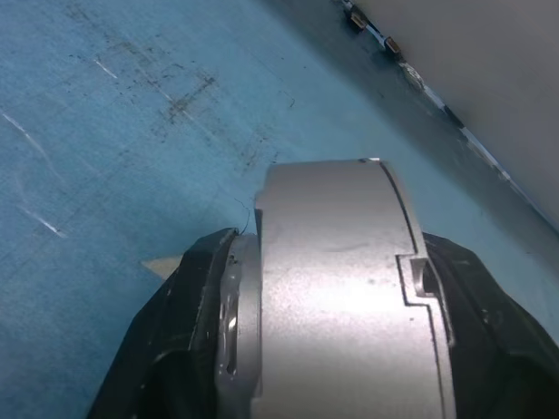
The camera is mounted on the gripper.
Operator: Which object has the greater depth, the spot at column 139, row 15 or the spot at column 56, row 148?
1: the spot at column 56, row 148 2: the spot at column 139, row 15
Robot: 2
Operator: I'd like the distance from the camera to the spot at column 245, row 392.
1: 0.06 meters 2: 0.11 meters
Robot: 1
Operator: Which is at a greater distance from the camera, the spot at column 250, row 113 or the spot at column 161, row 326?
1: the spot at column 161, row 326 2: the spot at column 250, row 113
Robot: 2
